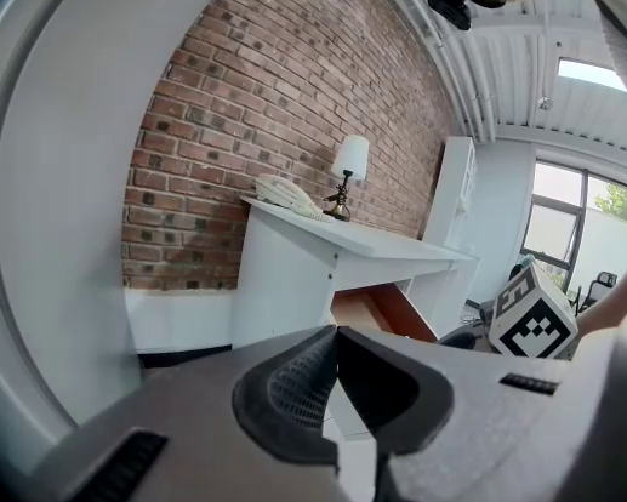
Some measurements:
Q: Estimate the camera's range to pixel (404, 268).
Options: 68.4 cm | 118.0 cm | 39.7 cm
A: 39.7 cm
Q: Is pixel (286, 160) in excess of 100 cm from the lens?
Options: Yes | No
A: No
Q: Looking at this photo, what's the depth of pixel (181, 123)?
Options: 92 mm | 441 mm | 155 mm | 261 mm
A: 441 mm
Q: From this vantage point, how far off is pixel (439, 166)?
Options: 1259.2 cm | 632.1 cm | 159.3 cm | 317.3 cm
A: 159.3 cm
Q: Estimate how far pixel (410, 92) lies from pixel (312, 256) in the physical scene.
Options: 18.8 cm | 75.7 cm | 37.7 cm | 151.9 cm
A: 151.9 cm
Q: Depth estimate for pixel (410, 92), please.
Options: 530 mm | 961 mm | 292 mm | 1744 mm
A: 961 mm
